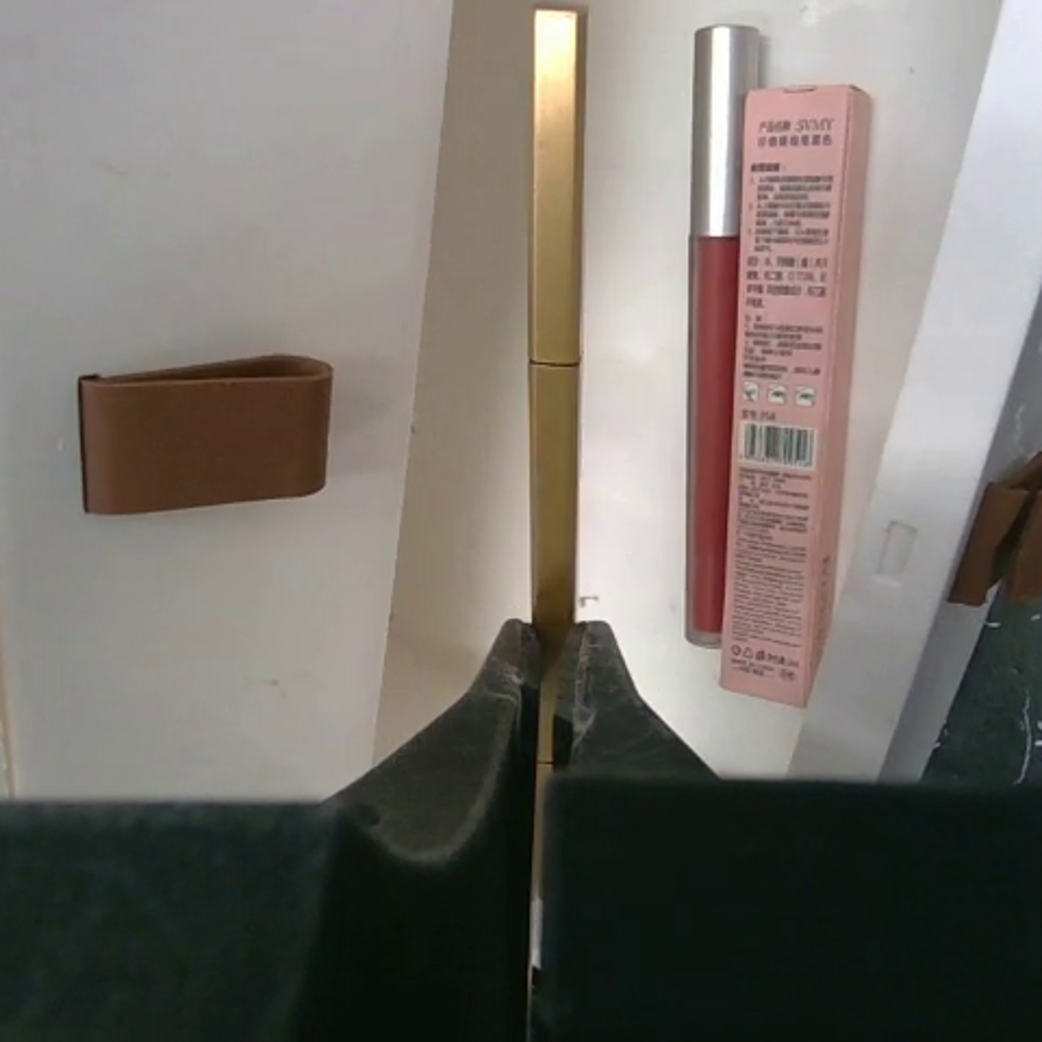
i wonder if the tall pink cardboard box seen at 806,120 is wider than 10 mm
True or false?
True
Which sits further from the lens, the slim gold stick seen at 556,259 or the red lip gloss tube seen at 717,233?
The red lip gloss tube
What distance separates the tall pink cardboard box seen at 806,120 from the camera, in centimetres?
17.6 cm
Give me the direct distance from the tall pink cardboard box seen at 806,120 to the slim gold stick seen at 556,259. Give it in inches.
3.5 in
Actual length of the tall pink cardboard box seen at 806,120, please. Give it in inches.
5.0 in
